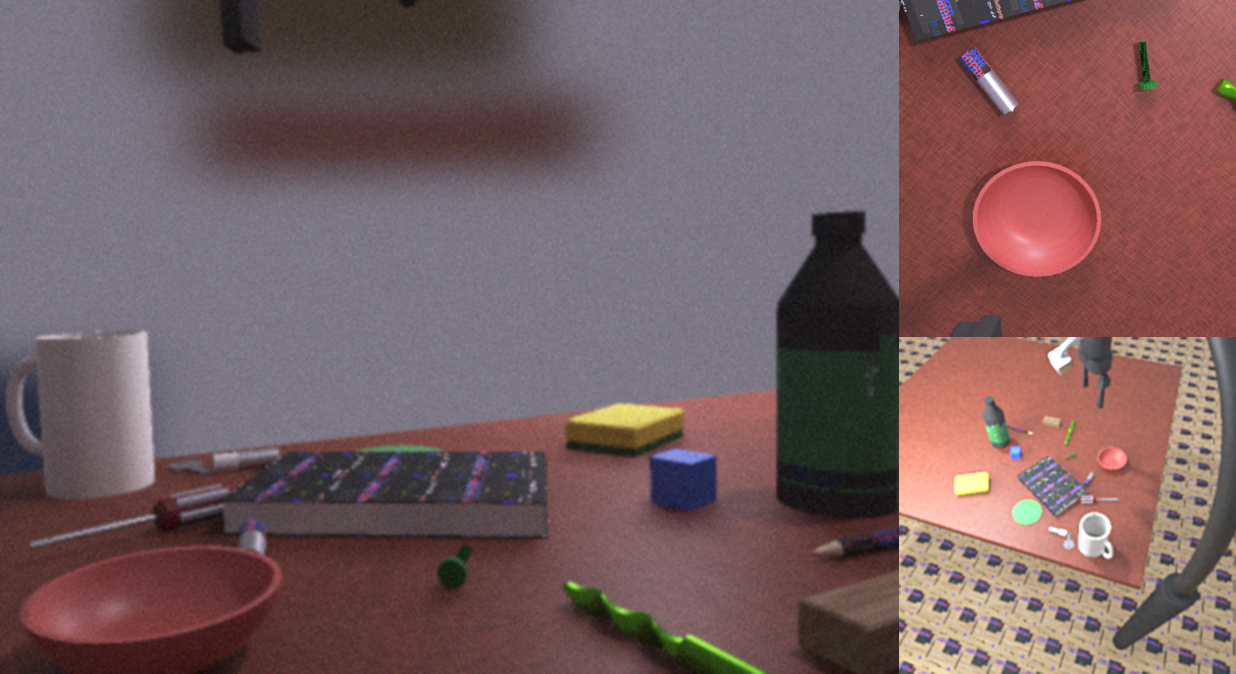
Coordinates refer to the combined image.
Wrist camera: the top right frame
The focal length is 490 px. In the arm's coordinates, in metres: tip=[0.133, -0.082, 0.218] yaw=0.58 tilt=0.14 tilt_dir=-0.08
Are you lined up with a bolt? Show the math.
Bolt: pixel (1145, 68)
Where the gripper would land: (1094, 124)
Gap right in the picture ≈ 0.039 m
Gap up in the picture ≈ 0.044 m
Picture right, in the arm's axes = (cos(yaw), sin(yaw)) = (cos(0.58), sin(0.58)) = (0.836, 0.548)
Picture up, in the arm's axes = (-sin(yaw), cos(yaw)) = (-0.548, 0.836)
Move = gap right · picture right + gap up · picture up = 0.039 · (0.836, 0.548) + 0.044 · (-0.548, 0.836) = (0.008, 0.058) m
New position = tip + move = (0.133, -0.082) + (0.008, 0.058) = (0.141, -0.024) m
Length of the move = √(0.008² + 0.058²) = 0.059 m
Lined up (within 0.02 m)? 0.059 ≥ 0.02, so no
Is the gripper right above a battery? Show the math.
Battery: pixel (989, 80)
Where the gripper would land: (1094, 124)
Gap right in the picture ≈ -0.074 m
Gap up in the picture ≈ 0.037 m
Picture right, in the arm's axes = (cos(yaw), sin(yaw)) = (cos(0.58), sin(0.58)) = (0.836, 0.548)
Picture up, in the arm's axes = (-sin(yaw), cos(yaw)) = (-0.548, 0.836)
Move = gap right · picture right + gap up · picture up = -0.074 · (0.836, 0.548) + 0.037 · (-0.548, 0.836) = (-0.082, -0.010) m
New position = tip + move = (0.133, -0.082) + (-0.082, -0.010) = (0.051, -0.092) m
Length of the move = √((-0.082)² + (-0.010)²) = 0.083 m
Lined up (within 0.02 m)? 0.083 ≥ 0.02, so no
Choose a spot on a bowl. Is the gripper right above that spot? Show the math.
Bowl: pixel (1036, 218)
Where the gripper would land: (1094, 124)
Gap right in the picture ≈ -0.048 m
Gap up in the picture ≈ -0.076 m
Picture right, in the arm's axes = (cos(yaw), sin(yaw)) = (cos(0.58), sin(0.58)) = (0.836, 0.548)
Picture up, in the arm's axes = (-sin(yaw), cos(yaw)) = (-0.548, 0.836)
Move = gap right · picture right + gap up · picture up = -0.048 · (0.836, 0.548) + (-0.076) · (-0.548, 0.836) = (0.002, -0.090) m
New position = tip + move = (0.133, -0.082) + (0.002, -0.090) = (0.135, -0.172) m
Length of the move = √(0.002² + (-0.090)²) = 0.090 m
Lined up (within 0.02 m)? 0.090 ≥ 0.02, so no
